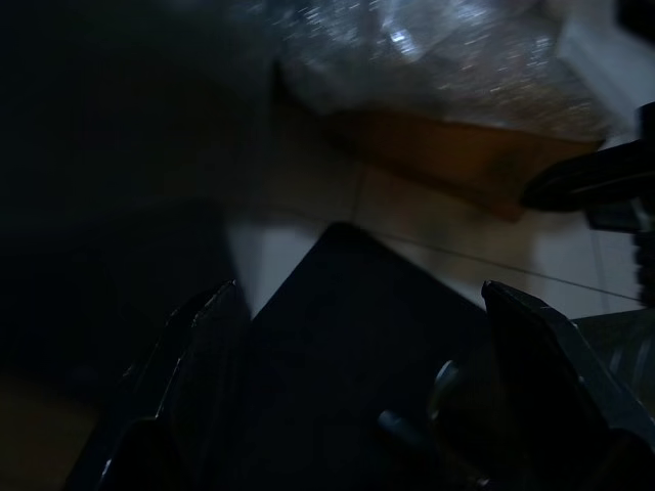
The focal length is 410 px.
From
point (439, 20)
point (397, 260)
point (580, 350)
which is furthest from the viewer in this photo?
point (397, 260)

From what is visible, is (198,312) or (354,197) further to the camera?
(354,197)

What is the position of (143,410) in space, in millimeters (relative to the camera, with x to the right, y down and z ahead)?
(-29, 26, 63)

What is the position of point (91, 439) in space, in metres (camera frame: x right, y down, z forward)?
(-0.036, 0.029, 0.061)

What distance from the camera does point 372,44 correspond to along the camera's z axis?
21.61 inches

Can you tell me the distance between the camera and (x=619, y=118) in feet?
1.893

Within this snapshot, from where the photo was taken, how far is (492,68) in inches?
21.98

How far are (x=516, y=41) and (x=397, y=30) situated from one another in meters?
0.165

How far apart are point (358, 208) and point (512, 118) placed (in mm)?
356

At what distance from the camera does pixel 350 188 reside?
35.16 inches

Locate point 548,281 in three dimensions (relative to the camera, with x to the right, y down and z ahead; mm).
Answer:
(471, 74, 857)

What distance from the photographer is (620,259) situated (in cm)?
91.8

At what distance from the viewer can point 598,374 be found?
0.225 feet

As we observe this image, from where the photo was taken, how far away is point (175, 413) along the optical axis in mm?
68

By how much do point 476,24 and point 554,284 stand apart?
0.572m

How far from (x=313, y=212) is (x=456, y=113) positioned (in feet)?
1.151

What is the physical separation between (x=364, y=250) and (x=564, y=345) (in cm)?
75.8

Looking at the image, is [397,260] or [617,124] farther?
[397,260]

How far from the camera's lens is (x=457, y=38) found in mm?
537

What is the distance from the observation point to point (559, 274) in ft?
2.853

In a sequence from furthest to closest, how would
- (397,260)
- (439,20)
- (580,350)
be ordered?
(397,260) → (439,20) → (580,350)

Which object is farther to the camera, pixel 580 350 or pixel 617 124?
pixel 617 124

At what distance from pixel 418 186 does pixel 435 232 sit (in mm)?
118
